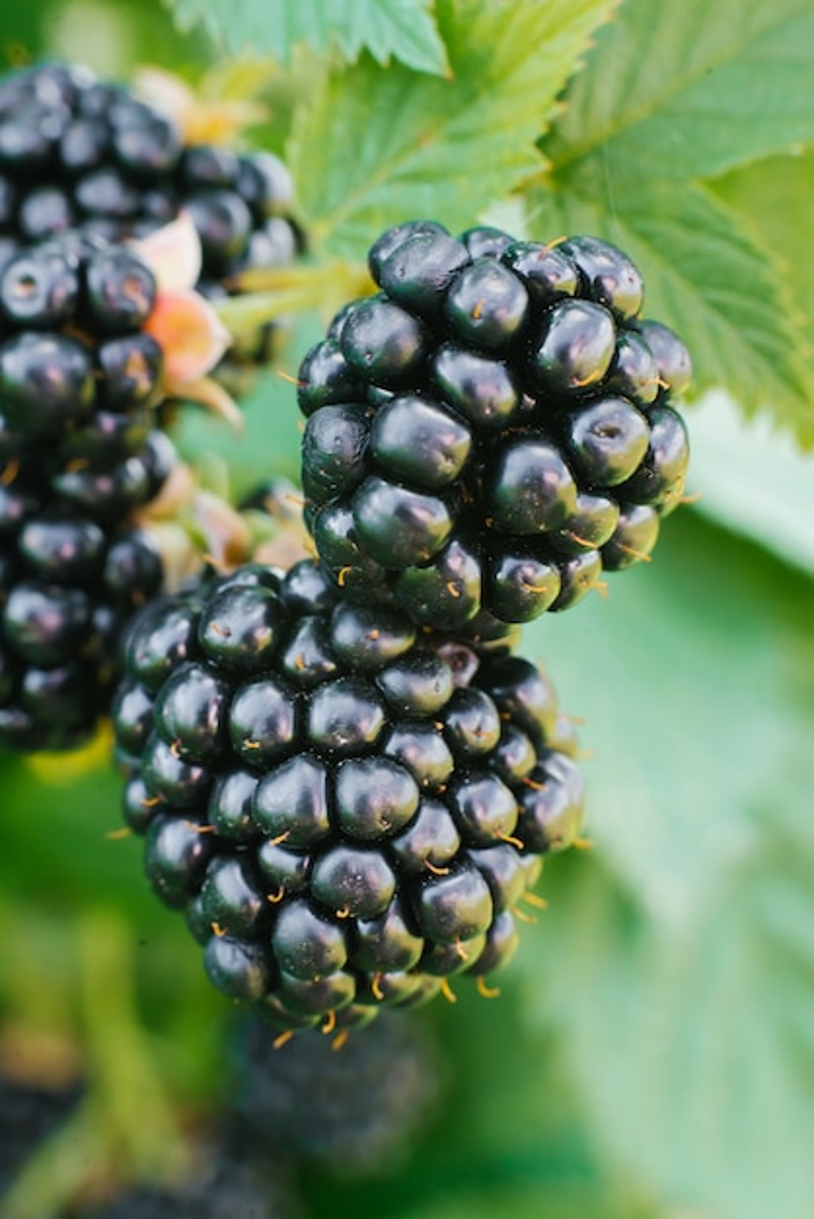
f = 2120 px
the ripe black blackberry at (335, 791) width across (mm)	20
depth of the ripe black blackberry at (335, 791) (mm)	103
